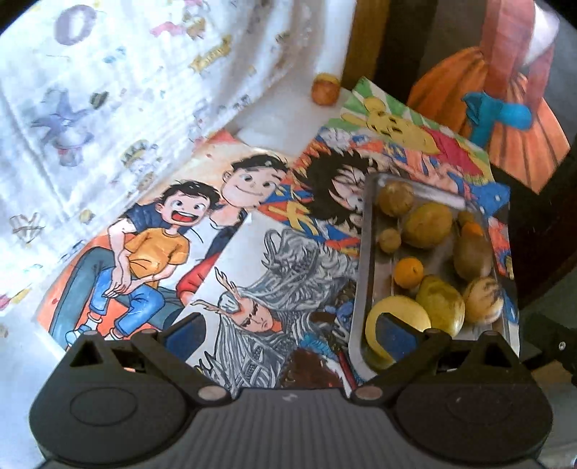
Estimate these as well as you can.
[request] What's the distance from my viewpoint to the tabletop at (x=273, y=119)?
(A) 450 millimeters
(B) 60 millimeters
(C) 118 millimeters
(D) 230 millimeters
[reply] A
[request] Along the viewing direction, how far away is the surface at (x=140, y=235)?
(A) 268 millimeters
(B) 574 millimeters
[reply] A
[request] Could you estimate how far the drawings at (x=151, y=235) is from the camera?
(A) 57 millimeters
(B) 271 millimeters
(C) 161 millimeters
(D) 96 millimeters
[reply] B
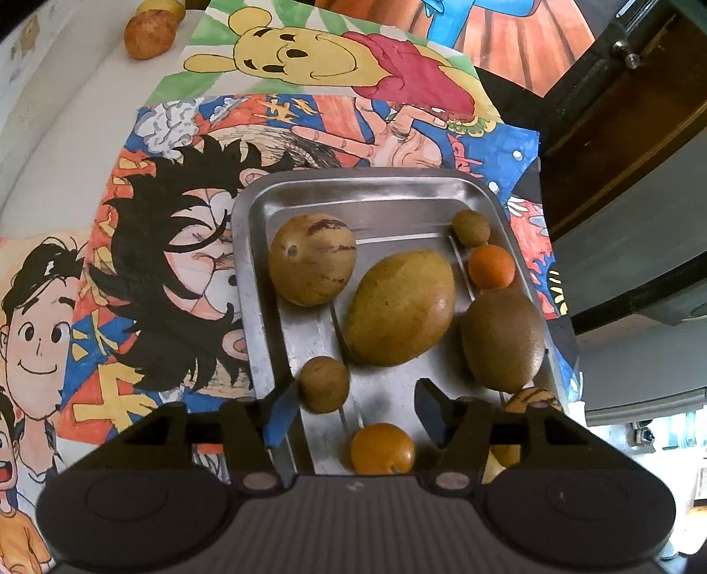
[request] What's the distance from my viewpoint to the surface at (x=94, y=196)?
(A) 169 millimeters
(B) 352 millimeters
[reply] A
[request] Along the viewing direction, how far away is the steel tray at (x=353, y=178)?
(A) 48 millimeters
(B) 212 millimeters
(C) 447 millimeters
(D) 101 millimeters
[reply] B
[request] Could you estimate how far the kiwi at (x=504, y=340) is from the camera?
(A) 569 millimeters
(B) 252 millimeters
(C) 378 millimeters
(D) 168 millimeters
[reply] D
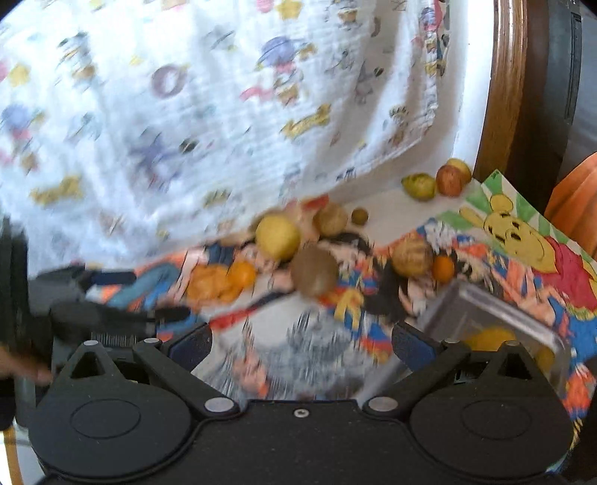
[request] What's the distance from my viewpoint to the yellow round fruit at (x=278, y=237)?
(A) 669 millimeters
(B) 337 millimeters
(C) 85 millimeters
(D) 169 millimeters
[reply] B
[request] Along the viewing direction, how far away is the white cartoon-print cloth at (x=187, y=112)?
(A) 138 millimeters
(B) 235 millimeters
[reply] B
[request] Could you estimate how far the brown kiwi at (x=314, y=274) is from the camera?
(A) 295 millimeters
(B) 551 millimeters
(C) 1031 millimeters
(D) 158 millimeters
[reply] A
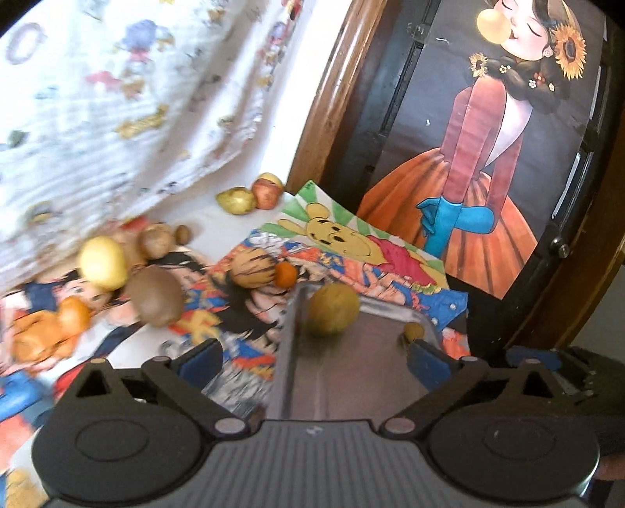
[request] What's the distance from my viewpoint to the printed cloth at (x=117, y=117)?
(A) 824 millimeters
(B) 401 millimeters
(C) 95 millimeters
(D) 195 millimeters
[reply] D
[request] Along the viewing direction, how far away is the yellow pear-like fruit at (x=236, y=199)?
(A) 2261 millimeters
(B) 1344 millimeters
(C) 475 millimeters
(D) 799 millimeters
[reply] C
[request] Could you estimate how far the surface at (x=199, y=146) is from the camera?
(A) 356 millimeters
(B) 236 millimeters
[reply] A
